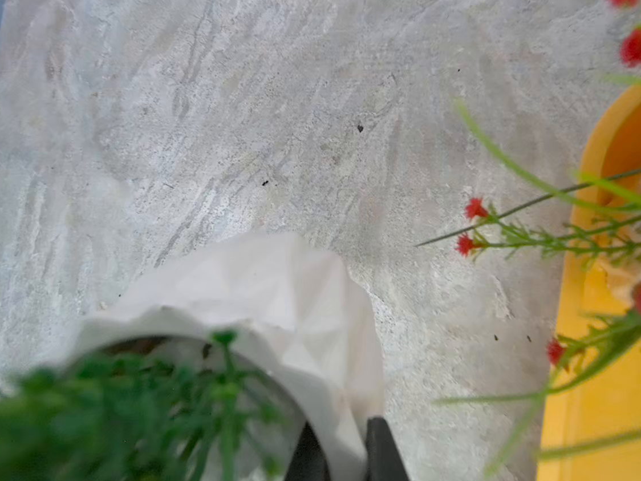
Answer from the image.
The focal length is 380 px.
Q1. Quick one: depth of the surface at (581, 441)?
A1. about 18.5 cm

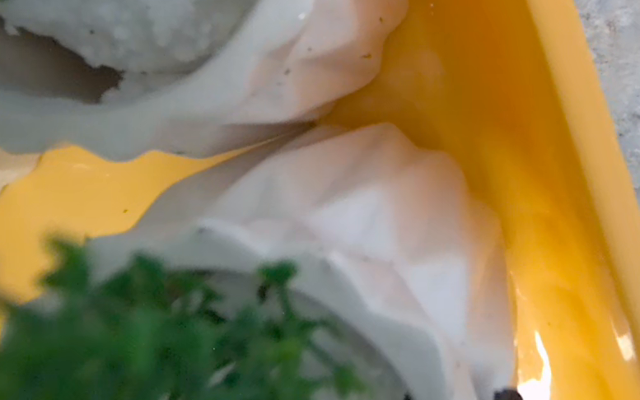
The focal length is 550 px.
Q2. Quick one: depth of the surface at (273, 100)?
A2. about 11.0 cm

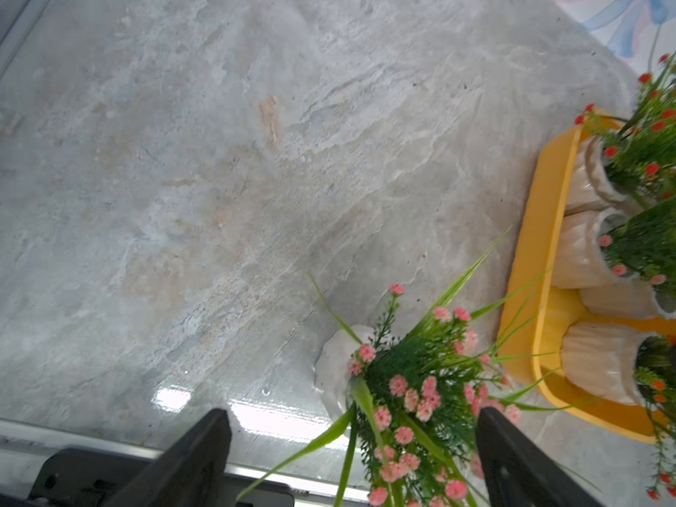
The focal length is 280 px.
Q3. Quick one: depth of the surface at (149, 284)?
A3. about 26.0 cm

